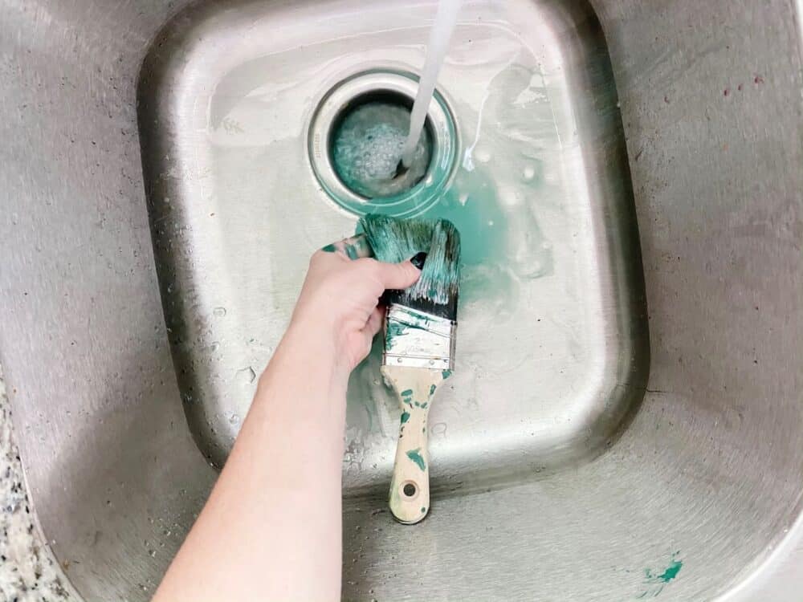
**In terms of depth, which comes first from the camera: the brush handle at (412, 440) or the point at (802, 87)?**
The point at (802, 87)

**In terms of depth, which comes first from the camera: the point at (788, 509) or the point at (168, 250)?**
The point at (788, 509)

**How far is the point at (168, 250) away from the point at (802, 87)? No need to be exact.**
42 centimetres

